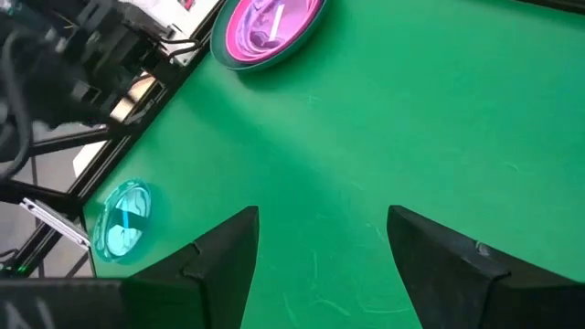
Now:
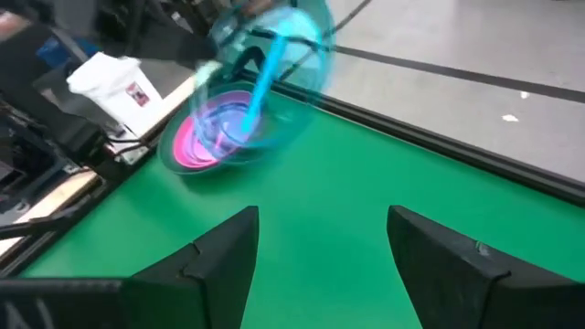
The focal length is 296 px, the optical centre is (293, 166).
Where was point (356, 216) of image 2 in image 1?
[443, 102]
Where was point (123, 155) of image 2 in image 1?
[176, 57]
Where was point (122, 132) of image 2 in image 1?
[172, 32]
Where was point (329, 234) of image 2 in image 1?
[408, 125]
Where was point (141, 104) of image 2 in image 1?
[187, 8]
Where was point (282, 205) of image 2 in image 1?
[351, 95]
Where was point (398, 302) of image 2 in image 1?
[494, 199]
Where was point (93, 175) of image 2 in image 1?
[153, 80]
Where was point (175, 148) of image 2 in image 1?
[227, 39]
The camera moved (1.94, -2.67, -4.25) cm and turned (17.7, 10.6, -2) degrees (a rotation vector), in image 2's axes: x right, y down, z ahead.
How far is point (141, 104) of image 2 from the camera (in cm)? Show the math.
Same point in image 1: (187, 8)
Lens distortion: small
Without the rotation = (187, 8) rotated by (-17.7, -10.6, 2) degrees = (140, 100)
Disparity in y = 100 - 104 = -4 px, too small to triangulate
Estimated depth ≈ 225.8 cm
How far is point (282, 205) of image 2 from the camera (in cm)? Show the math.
Same point in image 1: (351, 95)
Lens distortion: small
Without the rotation = (351, 95) rotated by (-17.7, -10.6, 2) degrees = (295, 190)
Disparity in y = 190 - 205 = -15 px
Pixels from centre = 190 - 166 = 24 px
Depth = (focal length × move down - pixels from centre × move ahead) / disparity = (296 × (-2.67) - 24 × (-4.25)) / (-15) = (-790.32 - (-102)) / (-15) = -688.32 / (-15) = 45.9 cm
